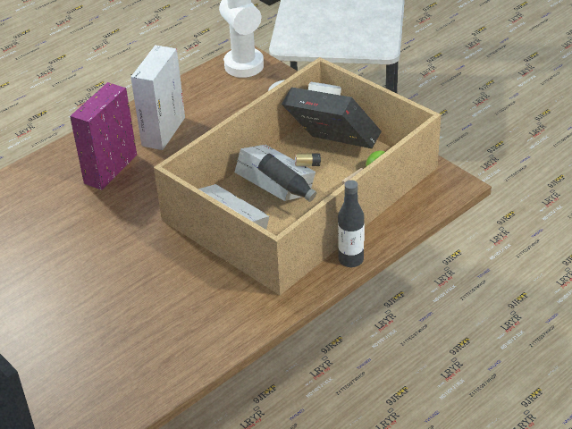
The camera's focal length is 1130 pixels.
spatial distance the bottle at <286, 177> to the box at <104, 135> - 0.49 m
sensor-to-box at <104, 135> distance - 2.82 m
distance camera to the point at <246, 235> - 2.55 m
the bottle at <286, 177> distance from viewpoint - 2.69 m
camera depth of the point at <155, 170> - 2.68 m
lens-to-point at <279, 27> distance - 3.89 m
camera-to-point at <338, 104> distance - 2.79 m
